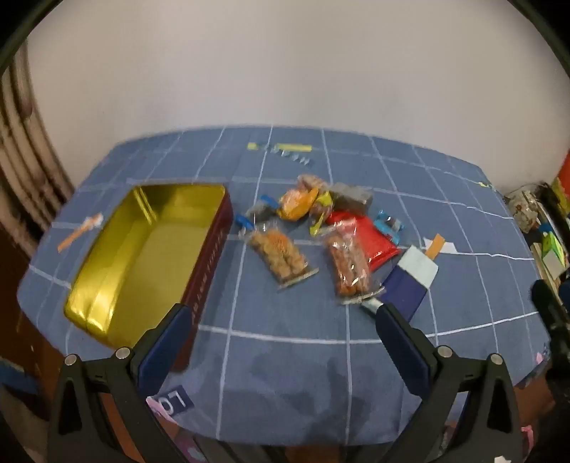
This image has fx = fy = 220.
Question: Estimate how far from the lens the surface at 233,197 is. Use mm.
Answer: 363 millimeters

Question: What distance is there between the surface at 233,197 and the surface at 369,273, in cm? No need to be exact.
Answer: 25 centimeters

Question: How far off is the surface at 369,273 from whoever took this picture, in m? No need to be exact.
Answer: 0.25 meters

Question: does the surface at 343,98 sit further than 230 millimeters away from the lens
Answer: Yes

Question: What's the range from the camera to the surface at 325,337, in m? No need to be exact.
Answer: 0.22 meters

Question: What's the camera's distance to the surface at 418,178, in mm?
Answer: 435 millimeters

